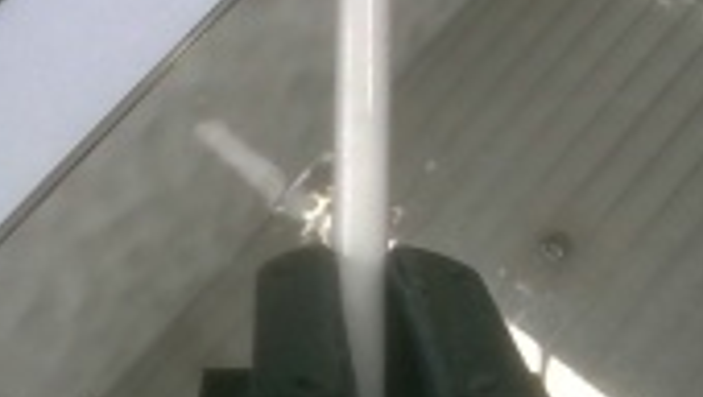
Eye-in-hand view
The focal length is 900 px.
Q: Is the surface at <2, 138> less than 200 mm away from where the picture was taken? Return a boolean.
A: false
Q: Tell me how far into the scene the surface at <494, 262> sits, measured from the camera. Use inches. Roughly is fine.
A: 10 in.
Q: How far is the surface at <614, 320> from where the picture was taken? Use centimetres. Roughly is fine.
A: I'd say 23 cm.
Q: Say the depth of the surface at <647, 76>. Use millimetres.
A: Roughly 262 mm.
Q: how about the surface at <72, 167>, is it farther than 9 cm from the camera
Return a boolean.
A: true
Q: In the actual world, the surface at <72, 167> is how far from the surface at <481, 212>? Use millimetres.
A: Looks like 112 mm.
